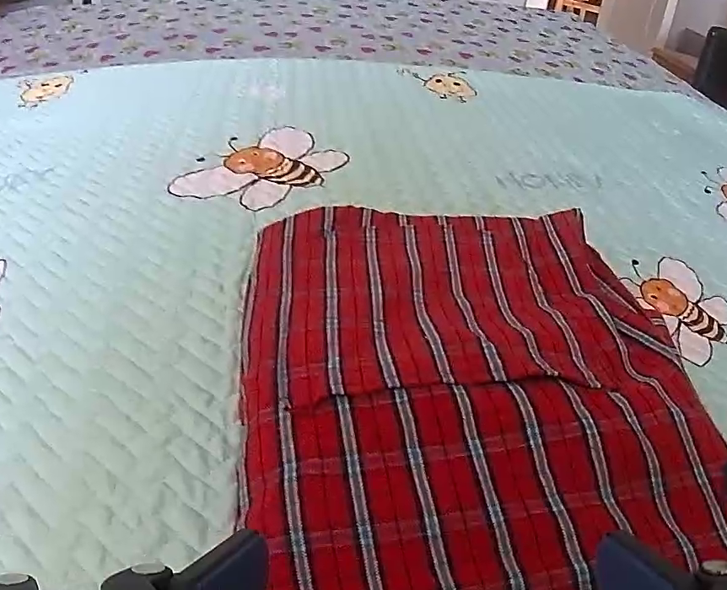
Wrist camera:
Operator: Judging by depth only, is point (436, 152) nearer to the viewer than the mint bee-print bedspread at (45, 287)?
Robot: no
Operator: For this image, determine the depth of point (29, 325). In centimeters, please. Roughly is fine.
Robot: 37 cm
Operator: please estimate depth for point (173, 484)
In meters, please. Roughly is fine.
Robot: 0.28 m
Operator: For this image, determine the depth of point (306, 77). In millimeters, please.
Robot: 797 mm
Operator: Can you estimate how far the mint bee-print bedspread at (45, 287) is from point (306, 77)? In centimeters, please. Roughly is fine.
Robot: 50 cm
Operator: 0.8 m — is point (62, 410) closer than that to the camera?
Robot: yes
